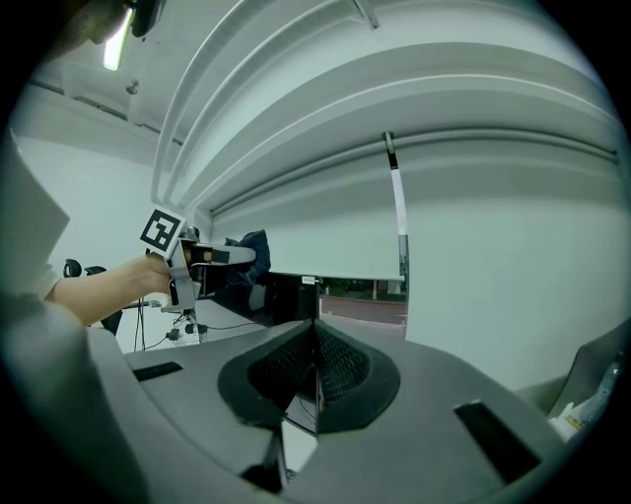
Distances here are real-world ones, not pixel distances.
* **direct distance the spot at pixel 376,204–the spot at pixel 407,252:** 23.2 centimeters.
* **the spot at pixel 357,195 camera range:** 62.5 centimeters.
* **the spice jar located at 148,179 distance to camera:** Not visible.
* **farther target (the cloth located at 261,252, the spot at pixel 270,150):** The spot at pixel 270,150.
